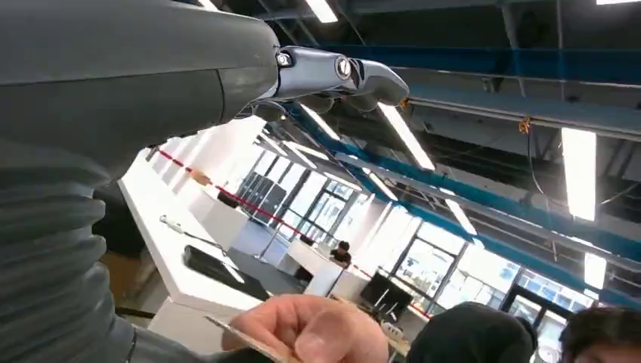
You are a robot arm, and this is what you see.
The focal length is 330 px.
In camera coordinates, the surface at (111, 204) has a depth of 66.0 centimetres.
